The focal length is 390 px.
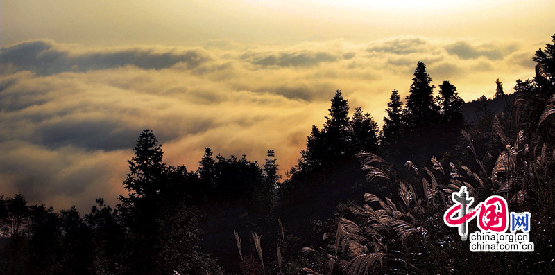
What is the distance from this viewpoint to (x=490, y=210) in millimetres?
5965

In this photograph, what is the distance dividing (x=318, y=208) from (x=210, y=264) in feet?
67.7

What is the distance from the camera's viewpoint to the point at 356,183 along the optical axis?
143ft

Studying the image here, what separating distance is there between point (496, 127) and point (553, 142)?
8.21ft

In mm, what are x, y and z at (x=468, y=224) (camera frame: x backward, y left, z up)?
(-5855, -2846, -1291)

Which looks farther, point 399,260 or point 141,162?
point 141,162

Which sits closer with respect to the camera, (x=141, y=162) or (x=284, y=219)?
(x=141, y=162)

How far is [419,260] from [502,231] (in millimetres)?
1136

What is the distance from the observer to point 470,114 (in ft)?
237

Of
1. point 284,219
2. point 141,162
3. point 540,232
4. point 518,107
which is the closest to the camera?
point 540,232

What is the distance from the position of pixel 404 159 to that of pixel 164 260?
107ft

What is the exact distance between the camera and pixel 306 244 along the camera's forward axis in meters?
34.6

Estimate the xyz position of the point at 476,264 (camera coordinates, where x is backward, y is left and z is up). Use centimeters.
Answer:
(-485, -245, -157)

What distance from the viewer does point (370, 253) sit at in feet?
16.2

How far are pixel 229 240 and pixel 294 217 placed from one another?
25.1 ft

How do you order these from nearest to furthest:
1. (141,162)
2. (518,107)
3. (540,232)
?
(540,232) < (518,107) < (141,162)

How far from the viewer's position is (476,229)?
18.7ft

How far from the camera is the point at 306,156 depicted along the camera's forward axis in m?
50.0

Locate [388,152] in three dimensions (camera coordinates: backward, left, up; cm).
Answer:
(-4816, -1364, -187)

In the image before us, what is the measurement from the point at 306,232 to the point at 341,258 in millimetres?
28866

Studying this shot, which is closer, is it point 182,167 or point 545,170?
point 545,170

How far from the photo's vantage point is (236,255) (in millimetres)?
39281

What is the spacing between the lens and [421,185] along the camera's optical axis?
28.2 meters
